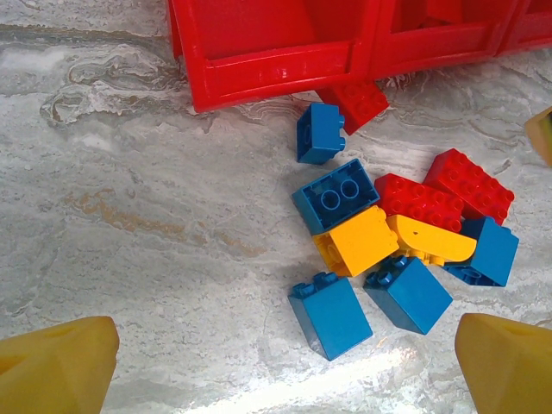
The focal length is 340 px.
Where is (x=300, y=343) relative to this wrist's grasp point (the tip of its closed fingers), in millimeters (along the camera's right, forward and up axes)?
(12, 127, -54)

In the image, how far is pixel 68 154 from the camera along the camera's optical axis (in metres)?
0.205

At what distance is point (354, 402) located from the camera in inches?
8.74

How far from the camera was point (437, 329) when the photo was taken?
0.809 ft

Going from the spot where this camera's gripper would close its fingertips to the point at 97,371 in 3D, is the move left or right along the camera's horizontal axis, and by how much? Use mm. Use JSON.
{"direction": "left", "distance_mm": 48}

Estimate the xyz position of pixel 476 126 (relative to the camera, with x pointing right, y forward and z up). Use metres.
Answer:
(0.170, 0.290, 0.070)

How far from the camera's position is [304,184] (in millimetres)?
240

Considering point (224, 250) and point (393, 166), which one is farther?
point (393, 166)

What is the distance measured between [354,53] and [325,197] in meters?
0.095

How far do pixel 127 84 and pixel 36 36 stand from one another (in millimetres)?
61

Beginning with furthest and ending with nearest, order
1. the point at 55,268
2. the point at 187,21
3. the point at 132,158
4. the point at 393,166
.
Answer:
1. the point at 393,166
2. the point at 132,158
3. the point at 55,268
4. the point at 187,21

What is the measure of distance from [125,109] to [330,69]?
5.35 inches

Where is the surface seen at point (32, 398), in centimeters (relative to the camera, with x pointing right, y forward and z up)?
(-4.8, 6.4, -3.7)

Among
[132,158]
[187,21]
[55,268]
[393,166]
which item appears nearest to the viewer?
[187,21]

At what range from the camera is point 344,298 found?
200mm

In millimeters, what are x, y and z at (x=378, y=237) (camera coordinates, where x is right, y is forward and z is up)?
(62, 213, -19)

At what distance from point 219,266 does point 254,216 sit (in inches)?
1.57

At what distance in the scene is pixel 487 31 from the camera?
25.2 cm

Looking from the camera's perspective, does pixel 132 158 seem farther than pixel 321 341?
Yes

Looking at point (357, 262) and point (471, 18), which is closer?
point (357, 262)

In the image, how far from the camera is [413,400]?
232mm

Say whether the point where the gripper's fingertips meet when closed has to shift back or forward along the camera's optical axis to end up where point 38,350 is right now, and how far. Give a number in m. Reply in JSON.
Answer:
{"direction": "back", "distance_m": 0.023}

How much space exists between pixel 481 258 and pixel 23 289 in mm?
285

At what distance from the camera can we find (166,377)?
0.197m

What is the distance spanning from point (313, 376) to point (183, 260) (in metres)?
0.112

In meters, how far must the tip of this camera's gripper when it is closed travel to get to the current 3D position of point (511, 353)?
0.053

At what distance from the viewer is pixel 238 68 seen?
19.6 cm
